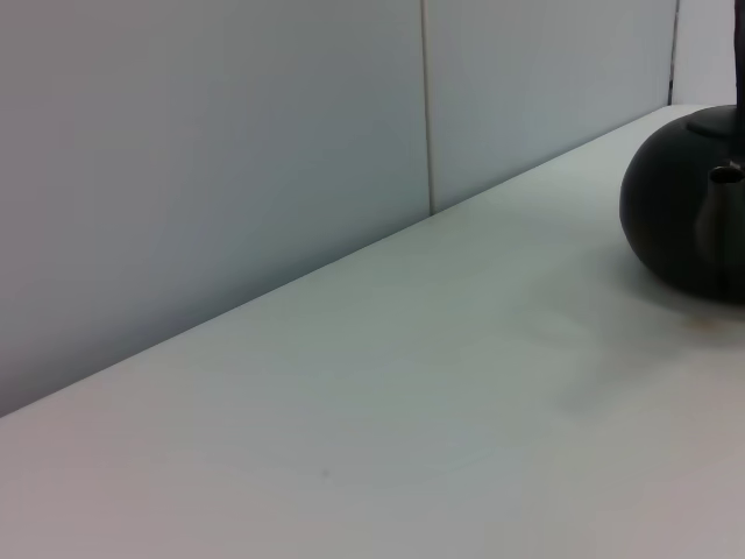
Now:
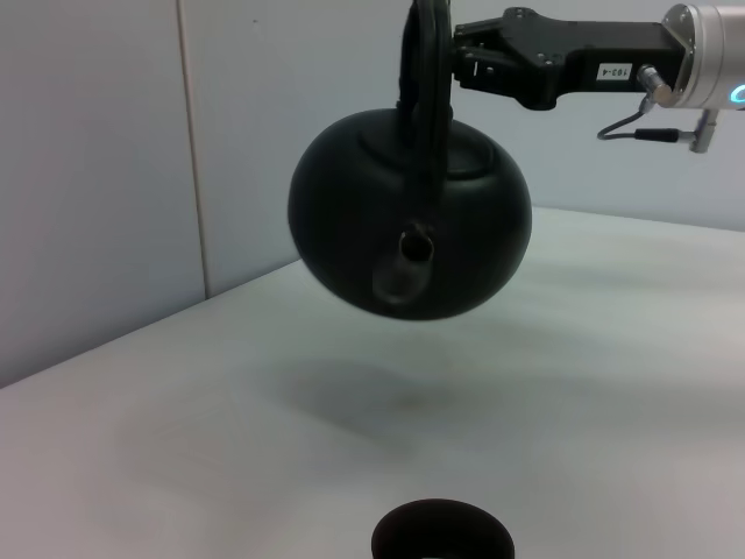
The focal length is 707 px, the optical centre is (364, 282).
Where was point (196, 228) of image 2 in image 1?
[424, 139]
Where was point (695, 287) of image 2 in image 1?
out of view
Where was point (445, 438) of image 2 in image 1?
out of view
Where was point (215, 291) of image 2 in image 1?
[440, 207]
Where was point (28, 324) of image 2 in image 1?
[276, 236]
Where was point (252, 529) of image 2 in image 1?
[552, 448]
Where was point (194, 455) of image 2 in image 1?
[466, 369]
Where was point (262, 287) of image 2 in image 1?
[487, 202]
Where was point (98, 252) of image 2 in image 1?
[336, 163]
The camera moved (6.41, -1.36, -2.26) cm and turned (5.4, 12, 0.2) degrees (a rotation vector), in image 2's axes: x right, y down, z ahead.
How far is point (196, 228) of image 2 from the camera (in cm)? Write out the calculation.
In image 1: (424, 139)
Lens distortion: small
With the camera's turn undone = (424, 139) rotated by (-5.4, -12, -0.2) degrees = (275, 207)
Disparity in x = 275 - 196 = 79 px
Pixels from centre = 275 - 364 = -89 px
Depth = (focal length × move right - pixels from centre × move ahead) / disparity = (707 × 6.41 - (-89) × (-2.26)) / 79 = (4531.87 - 201.14) / 79 = 4330.73 / 79 = 54.8 cm
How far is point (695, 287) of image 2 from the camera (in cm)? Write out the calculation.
In image 1: out of view, so can't triangulate
Depth by eye ≈ 57.1 cm
